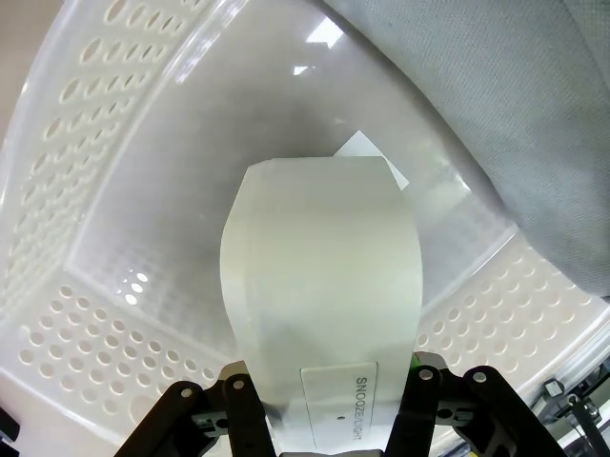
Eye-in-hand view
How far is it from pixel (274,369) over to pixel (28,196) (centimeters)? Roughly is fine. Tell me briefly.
About 9 centimeters.
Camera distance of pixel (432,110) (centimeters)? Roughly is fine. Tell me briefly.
It's about 14 centimeters away.
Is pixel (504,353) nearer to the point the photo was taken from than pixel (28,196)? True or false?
false
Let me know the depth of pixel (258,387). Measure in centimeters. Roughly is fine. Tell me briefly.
Estimated at 9 centimeters.
